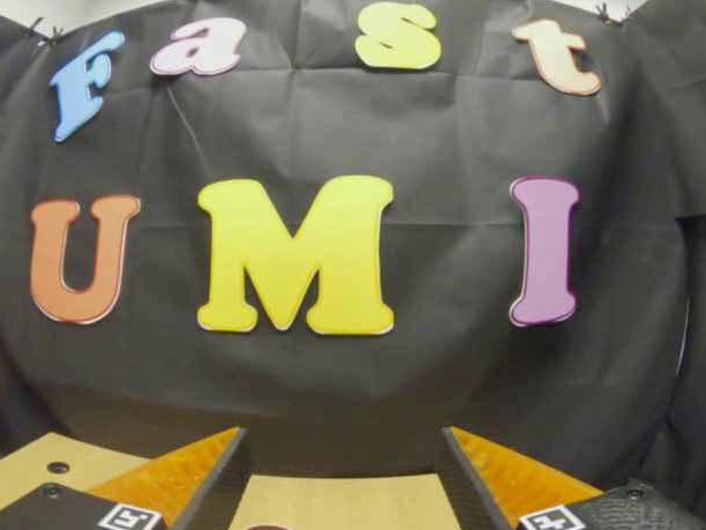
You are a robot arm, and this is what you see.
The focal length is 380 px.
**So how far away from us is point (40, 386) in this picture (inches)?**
about 24.8 inches

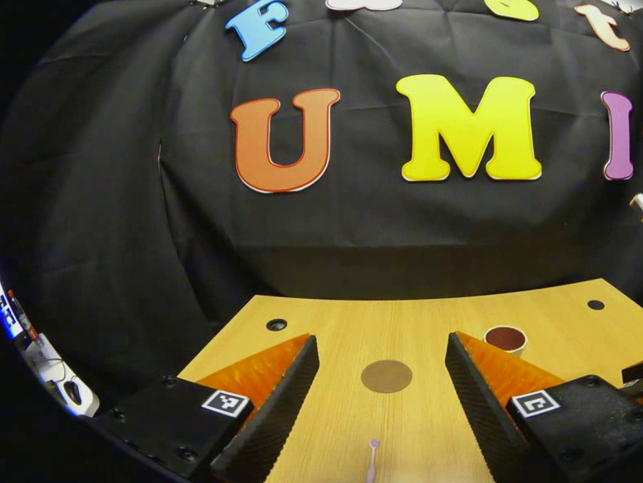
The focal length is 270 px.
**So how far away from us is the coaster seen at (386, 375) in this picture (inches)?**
about 13.6 inches

